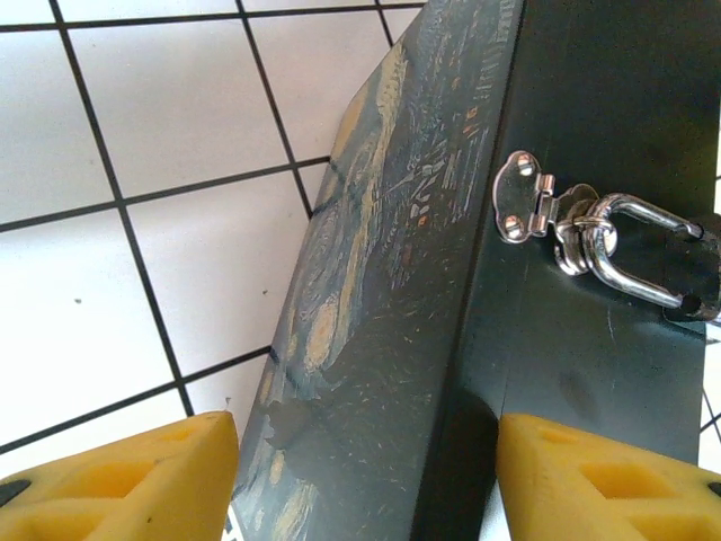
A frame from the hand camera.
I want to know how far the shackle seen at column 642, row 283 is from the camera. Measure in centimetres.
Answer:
About 11.0cm from the camera.
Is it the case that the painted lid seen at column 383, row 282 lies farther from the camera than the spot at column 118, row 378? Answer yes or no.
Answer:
no
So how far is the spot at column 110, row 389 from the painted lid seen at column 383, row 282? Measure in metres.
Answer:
It's about 0.166m.
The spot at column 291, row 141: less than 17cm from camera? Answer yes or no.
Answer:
no
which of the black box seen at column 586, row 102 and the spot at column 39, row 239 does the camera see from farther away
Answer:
The spot at column 39, row 239.
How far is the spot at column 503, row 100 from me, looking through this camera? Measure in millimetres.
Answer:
The spot at column 503, row 100 sits about 109mm away.
